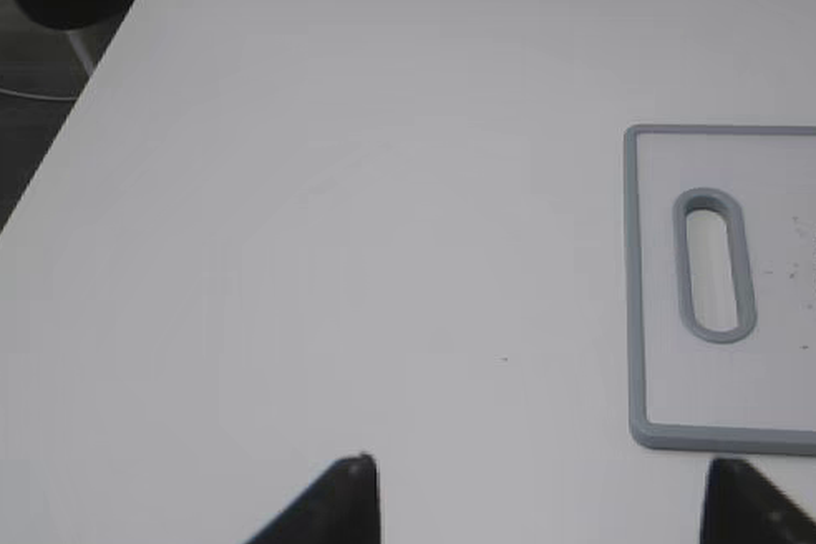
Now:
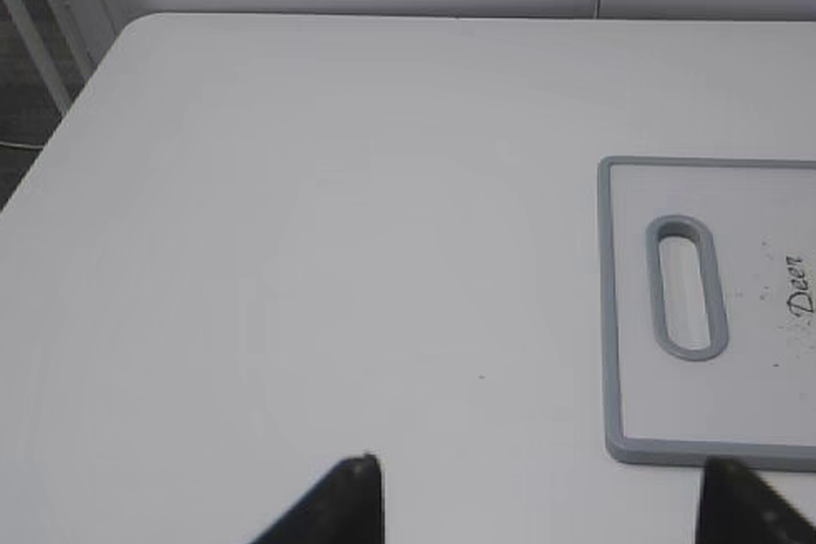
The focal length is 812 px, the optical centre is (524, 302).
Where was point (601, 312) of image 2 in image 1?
[626, 292]
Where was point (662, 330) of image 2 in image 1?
[689, 312]
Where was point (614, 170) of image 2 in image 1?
[640, 139]
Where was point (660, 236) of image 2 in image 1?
[688, 210]
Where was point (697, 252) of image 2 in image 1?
[725, 227]
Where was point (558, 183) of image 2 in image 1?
[582, 154]
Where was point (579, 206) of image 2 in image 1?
[605, 178]
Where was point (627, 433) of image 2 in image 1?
[652, 419]
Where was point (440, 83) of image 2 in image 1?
[462, 47]
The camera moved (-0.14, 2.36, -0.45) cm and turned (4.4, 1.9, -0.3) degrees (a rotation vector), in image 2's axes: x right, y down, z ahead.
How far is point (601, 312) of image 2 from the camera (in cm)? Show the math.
In image 1: (626, 292)
Lens distortion: small
Without the rotation = (626, 292) rotated by (-4.4, -1.9, 0.3) degrees = (599, 355)
Disparity in y = 355 − 312 = 43 px
Pixels from centre = 355 − 302 = 53 px
Depth = (focal length × move down − pixels from centre × move ahead) ÷ disparity = (812 × 2.36 − 53 × (-0.45)) ÷ 43 = (1916.32 − (-23.85)) ÷ 43 = 1940.17 ÷ 43 = 45.1 cm
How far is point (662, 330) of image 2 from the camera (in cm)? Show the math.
In image 1: (689, 312)
Lens distortion: small
Without the rotation = (689, 312) rotated by (-4.4, -1.9, 0.3) degrees = (661, 375)
Disparity in y = 375 − 330 = 45 px
Pixels from centre = 375 − 302 = 73 px
Depth = (focal length × move down − pixels from centre × move ahead) ÷ disparity = (812 × 2.36 − 73 × (-0.45)) ÷ 45 = (1916.32 − (-32.85)) ÷ 45 = 1949.17 ÷ 45 = 43.3 cm
